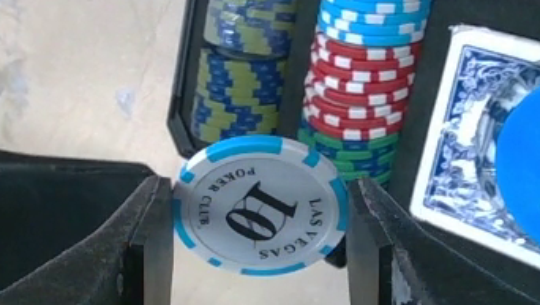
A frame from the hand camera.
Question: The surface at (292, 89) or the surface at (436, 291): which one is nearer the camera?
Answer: Going with the surface at (436, 291).

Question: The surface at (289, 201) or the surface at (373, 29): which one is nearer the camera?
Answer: Going with the surface at (289, 201).

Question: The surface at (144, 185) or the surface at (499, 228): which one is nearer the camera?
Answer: Going with the surface at (144, 185).

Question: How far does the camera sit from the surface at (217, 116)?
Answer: It's 0.266 meters away.

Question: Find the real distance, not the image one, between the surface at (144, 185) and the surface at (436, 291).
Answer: Roughly 0.070 meters in a straight line.

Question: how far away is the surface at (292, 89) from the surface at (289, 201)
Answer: It's about 0.118 meters.

